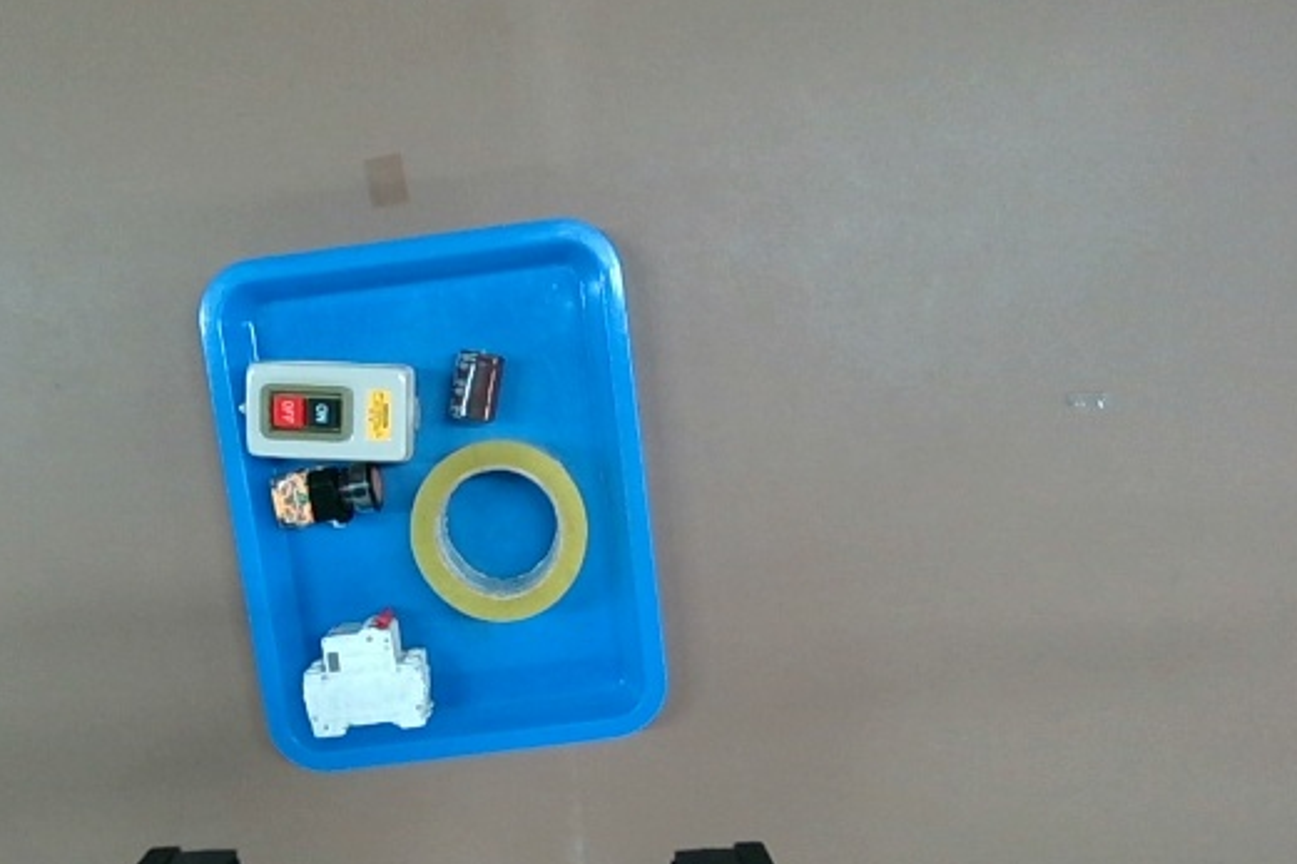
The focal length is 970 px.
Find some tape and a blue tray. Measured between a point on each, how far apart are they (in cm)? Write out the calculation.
Tape: at (496, 598), depth ≈ 60.8 cm
Blue tray: at (524, 292), depth ≈ 61.8 cm
Gap across the image ≈ 19.6 cm
Depth gap = 61.8 - 60.8 = 1.0 cm
Total distance = √(gap across the image² + depth gap²) = √(19.6² + 1.0²) = 19.6 cm
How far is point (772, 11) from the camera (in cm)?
59.1
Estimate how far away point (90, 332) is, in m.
0.625
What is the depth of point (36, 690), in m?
0.664
